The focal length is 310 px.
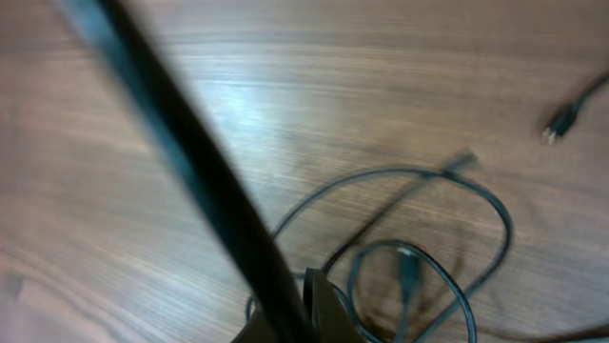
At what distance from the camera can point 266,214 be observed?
0.34 meters

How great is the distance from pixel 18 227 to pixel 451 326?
621 millimetres

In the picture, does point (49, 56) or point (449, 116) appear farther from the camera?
point (49, 56)

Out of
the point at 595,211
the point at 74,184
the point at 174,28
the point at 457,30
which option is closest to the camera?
the point at 595,211

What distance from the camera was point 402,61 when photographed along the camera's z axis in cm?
29.2

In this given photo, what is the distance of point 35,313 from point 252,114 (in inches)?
18.31

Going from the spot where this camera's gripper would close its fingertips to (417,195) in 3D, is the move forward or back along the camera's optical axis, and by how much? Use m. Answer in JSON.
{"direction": "forward", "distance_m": 0.190}

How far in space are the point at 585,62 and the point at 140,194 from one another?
47.8cm

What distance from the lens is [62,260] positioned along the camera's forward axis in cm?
44.8

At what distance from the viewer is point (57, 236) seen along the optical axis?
0.45m

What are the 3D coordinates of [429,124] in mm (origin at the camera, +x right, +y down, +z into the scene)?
(118, -43, 283)

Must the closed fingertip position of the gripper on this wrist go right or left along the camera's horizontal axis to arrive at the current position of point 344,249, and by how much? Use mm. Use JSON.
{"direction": "right", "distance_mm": 44}

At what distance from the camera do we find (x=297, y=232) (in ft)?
1.06

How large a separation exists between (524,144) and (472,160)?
4.2 cm

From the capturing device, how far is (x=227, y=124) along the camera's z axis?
1.169 ft

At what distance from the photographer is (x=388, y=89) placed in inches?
11.65

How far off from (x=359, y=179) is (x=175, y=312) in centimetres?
27.8

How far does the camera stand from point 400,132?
0.957 feet

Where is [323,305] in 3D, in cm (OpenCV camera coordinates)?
(0.5, 3.0, 6.9)

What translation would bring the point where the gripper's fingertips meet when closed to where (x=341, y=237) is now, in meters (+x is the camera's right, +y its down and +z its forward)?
(0.040, 0.032, 0.214)

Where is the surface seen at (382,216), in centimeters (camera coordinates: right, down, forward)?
(7.7, 4.4, 29.6)

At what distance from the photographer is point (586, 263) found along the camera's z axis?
0.24m

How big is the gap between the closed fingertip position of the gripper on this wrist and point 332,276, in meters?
0.23

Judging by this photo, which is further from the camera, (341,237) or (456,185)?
(341,237)

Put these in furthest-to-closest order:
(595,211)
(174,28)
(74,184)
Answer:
(74,184)
(174,28)
(595,211)

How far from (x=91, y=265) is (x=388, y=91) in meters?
0.45

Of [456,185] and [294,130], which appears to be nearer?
[456,185]
